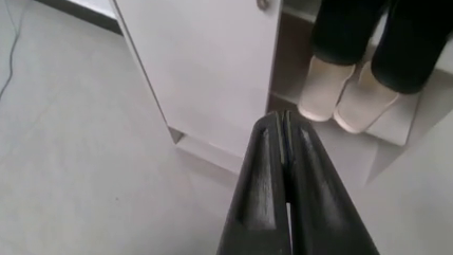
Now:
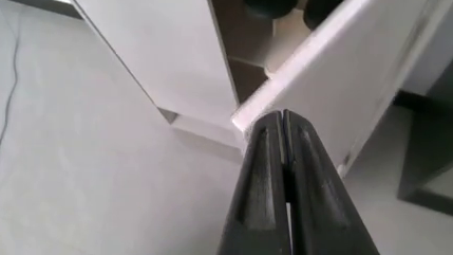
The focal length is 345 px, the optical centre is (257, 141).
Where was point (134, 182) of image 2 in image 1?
[129, 200]
